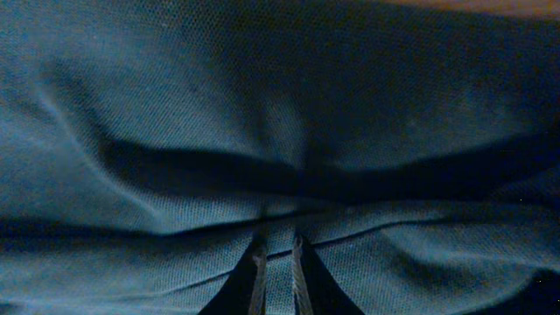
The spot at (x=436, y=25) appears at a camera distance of 8.7 cm.
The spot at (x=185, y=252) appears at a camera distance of 11.1 cm.
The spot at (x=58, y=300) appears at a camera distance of 12.6 cm.
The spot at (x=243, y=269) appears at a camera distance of 7.1 cm.
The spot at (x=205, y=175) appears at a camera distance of 10.9 cm.
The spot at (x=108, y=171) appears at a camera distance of 10.7 cm.
